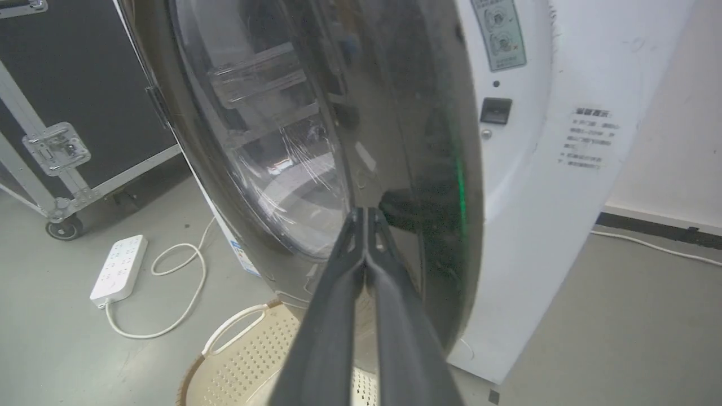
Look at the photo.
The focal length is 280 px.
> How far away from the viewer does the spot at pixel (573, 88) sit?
0.185 m.
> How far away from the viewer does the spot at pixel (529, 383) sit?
0.474 m.
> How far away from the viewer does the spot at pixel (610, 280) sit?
0.609 m.
